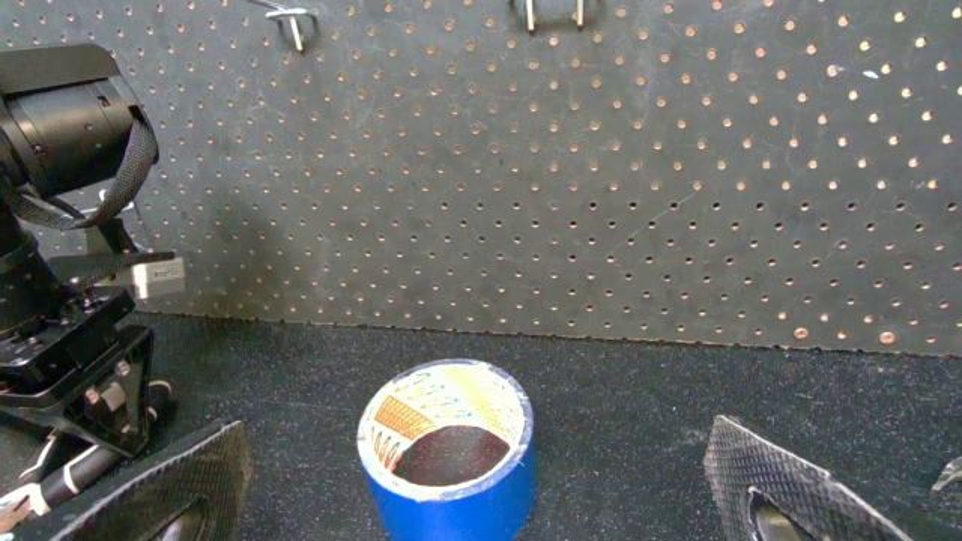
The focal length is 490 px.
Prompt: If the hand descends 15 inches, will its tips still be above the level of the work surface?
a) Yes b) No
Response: b

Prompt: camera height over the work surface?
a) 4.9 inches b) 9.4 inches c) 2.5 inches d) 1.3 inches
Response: b

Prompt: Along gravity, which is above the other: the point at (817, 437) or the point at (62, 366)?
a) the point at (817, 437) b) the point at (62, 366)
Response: b

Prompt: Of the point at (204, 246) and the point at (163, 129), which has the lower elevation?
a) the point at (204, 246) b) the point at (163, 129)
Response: a

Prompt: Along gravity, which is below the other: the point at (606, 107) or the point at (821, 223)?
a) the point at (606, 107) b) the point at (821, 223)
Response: b

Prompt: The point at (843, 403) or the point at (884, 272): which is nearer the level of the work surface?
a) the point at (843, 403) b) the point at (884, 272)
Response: a

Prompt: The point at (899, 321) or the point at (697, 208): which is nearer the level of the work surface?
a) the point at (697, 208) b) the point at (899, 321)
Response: b

